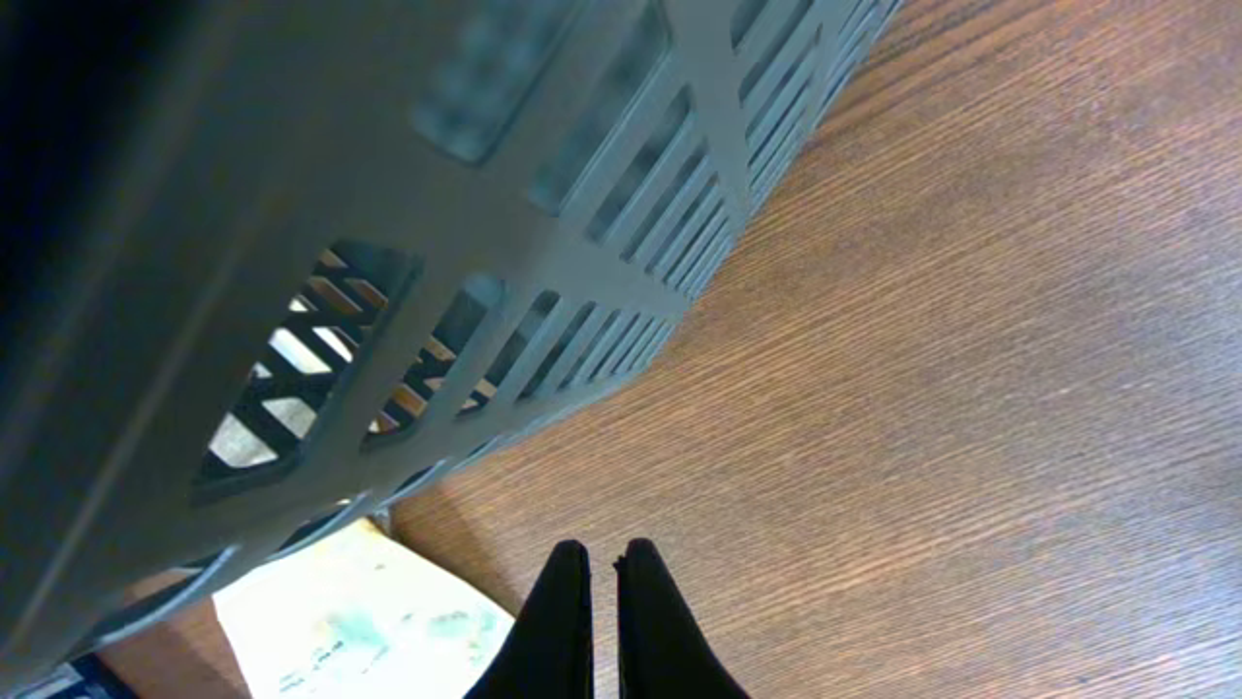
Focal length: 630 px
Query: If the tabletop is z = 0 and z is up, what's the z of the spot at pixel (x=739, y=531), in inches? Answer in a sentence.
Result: Its height is 0 inches.
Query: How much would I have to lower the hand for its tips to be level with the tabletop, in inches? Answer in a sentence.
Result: I'd estimate 7 inches.
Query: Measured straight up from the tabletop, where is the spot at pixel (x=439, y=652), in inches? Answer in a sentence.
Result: Its height is 1 inch.
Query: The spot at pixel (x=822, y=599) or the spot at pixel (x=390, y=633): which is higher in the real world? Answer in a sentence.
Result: It's the spot at pixel (x=390, y=633).
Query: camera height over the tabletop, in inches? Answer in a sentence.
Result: It's 11 inches up.
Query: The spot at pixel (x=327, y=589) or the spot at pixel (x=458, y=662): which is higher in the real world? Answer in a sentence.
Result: It's the spot at pixel (x=327, y=589).
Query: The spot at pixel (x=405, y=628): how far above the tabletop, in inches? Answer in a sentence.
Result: Its height is 1 inch.
